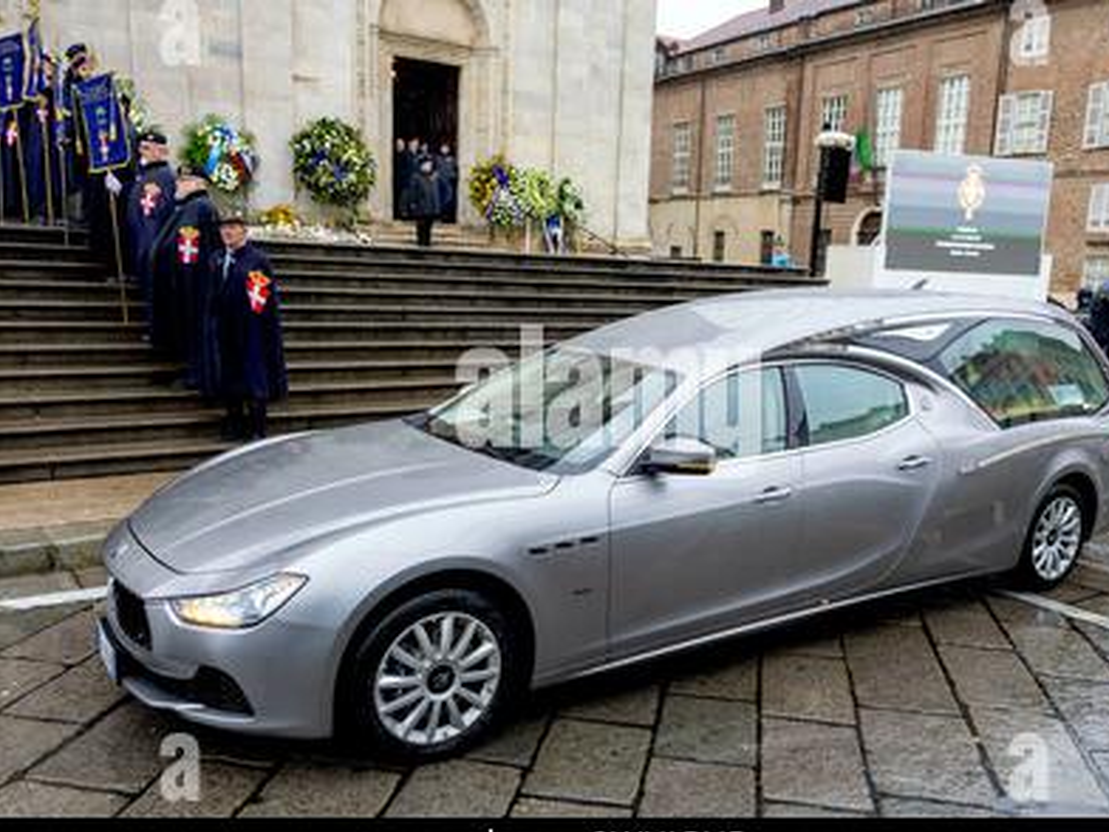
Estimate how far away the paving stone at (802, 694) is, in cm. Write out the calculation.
Edge pixels: (762, 690), (850, 690)
True size ≈ 36.6 cm
Size in the image = 850 - 762 = 88 px
Focal length ≈ 990 px
Distance from the camera = focal length × true size / size in the image = 990 × 36.6 / 88 = 411.8 cm
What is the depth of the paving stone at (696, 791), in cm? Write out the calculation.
Edge pixels: (644, 787), (755, 788)
True size ≈ 37.0 cm
Size in the image = √((755 - 644)² + (788 - 787)²) = 111 px
Distance from the camera = focal length × true size / size in the image = 990 × 37.0 / 111 = 330.0 cm
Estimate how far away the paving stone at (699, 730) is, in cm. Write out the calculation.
Edge pixels: (658, 728), (755, 738)
True size ≈ 36.6 cm
Size in the image = √((755 - 658)² + (738 - 728)²) = 98 px
Distance from the camera = focal length × true size / size in the image = 990 × 36.6 / 98 = 369.7 cm
